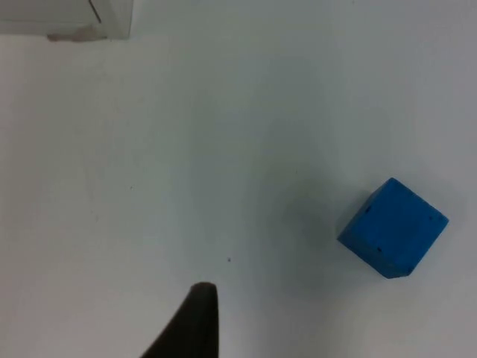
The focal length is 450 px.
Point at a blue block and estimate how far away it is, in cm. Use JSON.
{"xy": [394, 227], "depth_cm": 30.8}
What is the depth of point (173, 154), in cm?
37.8
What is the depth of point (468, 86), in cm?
38.9
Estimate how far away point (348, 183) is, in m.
0.370
